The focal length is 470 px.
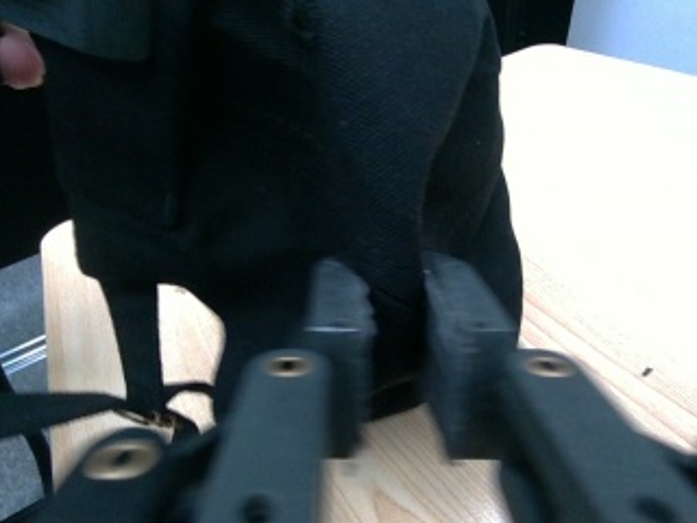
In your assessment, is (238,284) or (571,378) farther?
(238,284)

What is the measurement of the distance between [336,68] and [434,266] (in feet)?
0.149

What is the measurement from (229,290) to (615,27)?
1.483m

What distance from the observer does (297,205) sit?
10.8 cm

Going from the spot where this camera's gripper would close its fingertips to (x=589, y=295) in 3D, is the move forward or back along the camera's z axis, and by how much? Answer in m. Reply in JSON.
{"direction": "forward", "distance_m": 0.151}

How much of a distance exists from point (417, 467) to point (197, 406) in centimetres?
11.7

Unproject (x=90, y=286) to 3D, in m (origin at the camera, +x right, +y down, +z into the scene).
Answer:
(-0.187, 0.018, 0.339)

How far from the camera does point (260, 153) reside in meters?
0.101

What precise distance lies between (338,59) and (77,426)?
0.811ft

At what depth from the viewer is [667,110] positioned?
1.338 feet

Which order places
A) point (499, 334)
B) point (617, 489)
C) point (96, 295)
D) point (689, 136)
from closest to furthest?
point (617, 489), point (499, 334), point (96, 295), point (689, 136)

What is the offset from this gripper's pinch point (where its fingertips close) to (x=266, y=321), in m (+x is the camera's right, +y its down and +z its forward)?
(-0.032, 0.008, 0.021)

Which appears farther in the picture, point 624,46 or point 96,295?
point 624,46

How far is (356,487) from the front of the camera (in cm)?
20.2

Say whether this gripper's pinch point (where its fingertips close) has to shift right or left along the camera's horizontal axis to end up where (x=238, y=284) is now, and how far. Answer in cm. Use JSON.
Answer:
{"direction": "left", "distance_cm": 3.9}

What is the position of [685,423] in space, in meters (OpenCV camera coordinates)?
(0.144, 0.069, 0.201)

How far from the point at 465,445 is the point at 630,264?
0.245 metres

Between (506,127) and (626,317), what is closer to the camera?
(626,317)

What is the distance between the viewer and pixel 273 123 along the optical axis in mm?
95

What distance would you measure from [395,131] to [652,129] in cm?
39.2

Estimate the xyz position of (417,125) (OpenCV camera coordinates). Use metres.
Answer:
(0.013, -0.026, 0.089)

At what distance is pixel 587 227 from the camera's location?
30.7cm

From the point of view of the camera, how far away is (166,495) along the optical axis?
0.055 meters

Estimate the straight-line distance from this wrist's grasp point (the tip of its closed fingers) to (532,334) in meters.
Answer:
0.164

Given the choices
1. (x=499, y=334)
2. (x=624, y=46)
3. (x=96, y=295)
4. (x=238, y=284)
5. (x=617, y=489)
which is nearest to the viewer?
(x=617, y=489)

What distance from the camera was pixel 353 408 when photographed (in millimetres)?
79

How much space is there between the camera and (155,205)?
11.1 cm
